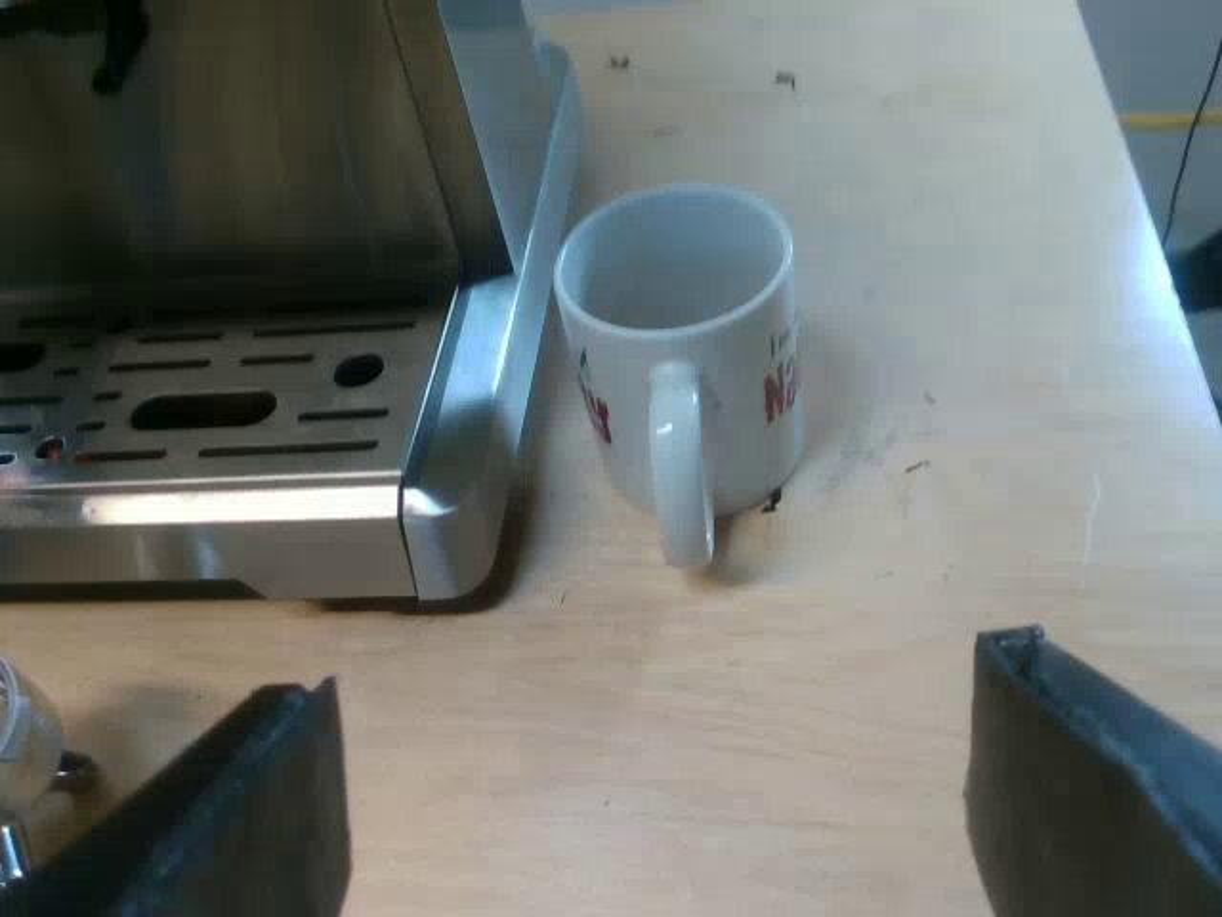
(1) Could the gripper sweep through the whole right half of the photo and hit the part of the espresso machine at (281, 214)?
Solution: No.
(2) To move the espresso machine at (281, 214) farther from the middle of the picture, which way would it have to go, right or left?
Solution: Left.
